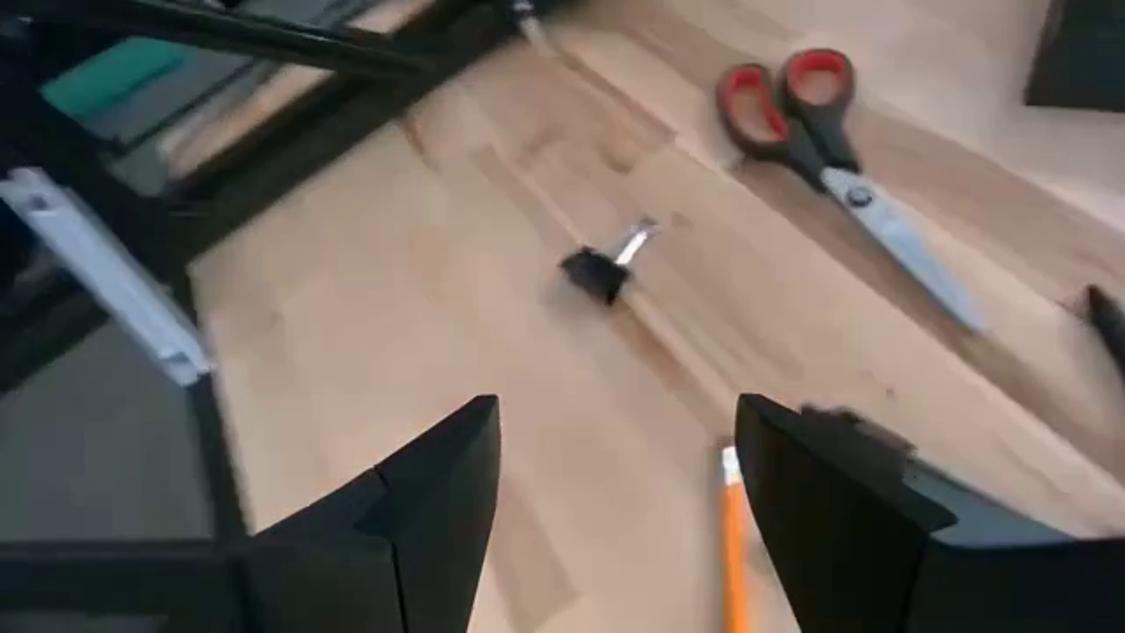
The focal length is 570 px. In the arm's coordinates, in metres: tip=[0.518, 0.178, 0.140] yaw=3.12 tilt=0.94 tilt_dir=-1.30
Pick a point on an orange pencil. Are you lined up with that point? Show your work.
Orange pencil: pixel (735, 589)
Spot straight below the gripper: (732, 532)
Gap right in the picture ≈ -0.002 m
Gap up in the picture ≈ -0.020 m
Picture right, in the arm's axes = (cos(yaw), sin(yaw)) = (cos(3.12), sin(3.12)) = (-1.000, 0.022)
Picture up, in the arm's axes = (-sin(yaw), cos(yaw)) = (-0.022, -1.000)
Move = gap right × picture right + gap up × picture up = -0.002 × (-1.000, 0.022) + (-0.020) × (-0.022, -1.000) = (0.002, 0.020) m
Goal = tip + move = (0.518, 0.178) + (0.002, 0.020) = (0.520, 0.198) m
Distance to move = √(0.002² + 0.020²) = 0.02010 m
Lined up (within 0.02 m)? 0.02010 ≥ 0.02, so no
